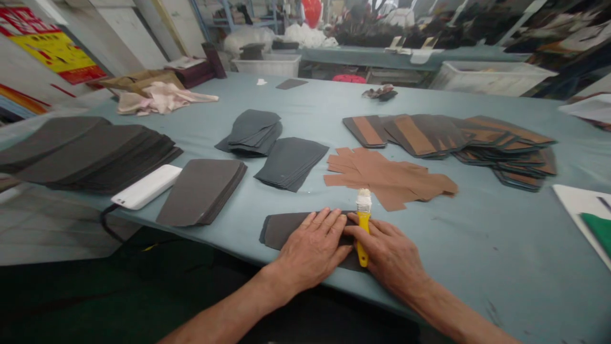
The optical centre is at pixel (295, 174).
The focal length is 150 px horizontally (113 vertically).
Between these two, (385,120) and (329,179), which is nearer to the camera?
(329,179)

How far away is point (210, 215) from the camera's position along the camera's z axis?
0.310 m

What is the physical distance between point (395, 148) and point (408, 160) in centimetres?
6.4

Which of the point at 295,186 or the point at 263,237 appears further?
the point at 295,186

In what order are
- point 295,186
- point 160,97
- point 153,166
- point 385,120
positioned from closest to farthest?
point 295,186 → point 153,166 → point 385,120 → point 160,97

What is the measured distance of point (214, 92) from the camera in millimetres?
822

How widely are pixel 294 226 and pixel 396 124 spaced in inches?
22.34

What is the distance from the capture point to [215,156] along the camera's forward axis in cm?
44.9

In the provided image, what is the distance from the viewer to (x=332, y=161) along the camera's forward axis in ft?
1.459

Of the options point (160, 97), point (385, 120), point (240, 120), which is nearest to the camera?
point (240, 120)

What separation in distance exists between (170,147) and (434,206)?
70.9 centimetres

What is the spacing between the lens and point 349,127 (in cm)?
56.5

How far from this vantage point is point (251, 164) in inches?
17.34

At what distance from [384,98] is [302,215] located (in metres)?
0.854

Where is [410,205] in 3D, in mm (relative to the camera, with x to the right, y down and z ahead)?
(260, 94, 343)

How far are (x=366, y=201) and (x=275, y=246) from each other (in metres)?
0.204

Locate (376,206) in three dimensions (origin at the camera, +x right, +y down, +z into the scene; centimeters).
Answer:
(18.5, 9.8, 34.6)

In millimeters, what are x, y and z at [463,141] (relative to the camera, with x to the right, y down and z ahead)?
(508, -130, 459)

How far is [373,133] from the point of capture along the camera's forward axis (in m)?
0.526

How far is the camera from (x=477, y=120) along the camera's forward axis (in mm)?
532

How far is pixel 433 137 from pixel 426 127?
6.1cm

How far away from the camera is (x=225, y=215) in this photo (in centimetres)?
32.7
